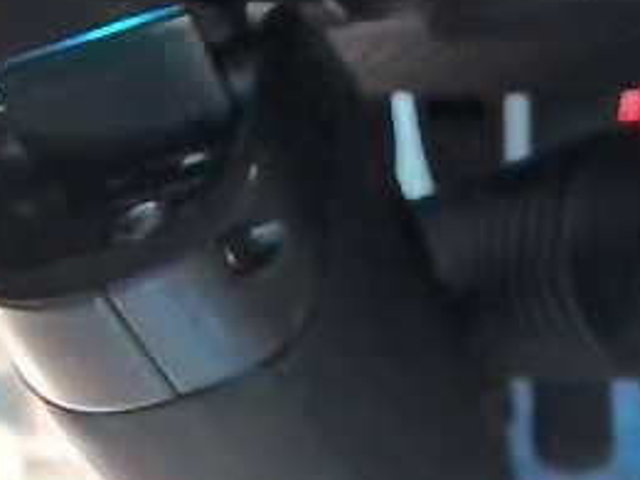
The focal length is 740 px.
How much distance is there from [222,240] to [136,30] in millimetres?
17

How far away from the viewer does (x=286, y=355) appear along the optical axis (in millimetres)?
64

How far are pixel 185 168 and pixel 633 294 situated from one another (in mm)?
44

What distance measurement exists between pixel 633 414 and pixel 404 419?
16.5 cm

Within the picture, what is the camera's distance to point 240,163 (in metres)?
0.061

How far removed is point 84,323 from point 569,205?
4.8 centimetres

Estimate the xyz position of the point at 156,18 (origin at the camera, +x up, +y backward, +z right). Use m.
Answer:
(0.016, -0.061, -0.011)

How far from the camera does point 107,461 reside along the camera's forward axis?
7.2 centimetres

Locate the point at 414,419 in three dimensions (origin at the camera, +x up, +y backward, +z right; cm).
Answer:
(-1.7, -7.1, 0.9)

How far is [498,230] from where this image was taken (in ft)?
0.278

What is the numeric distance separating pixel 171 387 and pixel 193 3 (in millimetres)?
30

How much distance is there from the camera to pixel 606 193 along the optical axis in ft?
0.246

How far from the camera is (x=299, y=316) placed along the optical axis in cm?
6.4

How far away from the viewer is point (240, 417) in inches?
2.55

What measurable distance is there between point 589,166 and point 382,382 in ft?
0.109

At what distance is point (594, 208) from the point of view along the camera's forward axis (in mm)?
75

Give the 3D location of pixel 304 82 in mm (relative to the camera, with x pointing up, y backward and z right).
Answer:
(13, -65, -1)

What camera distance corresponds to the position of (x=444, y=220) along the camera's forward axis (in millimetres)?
92
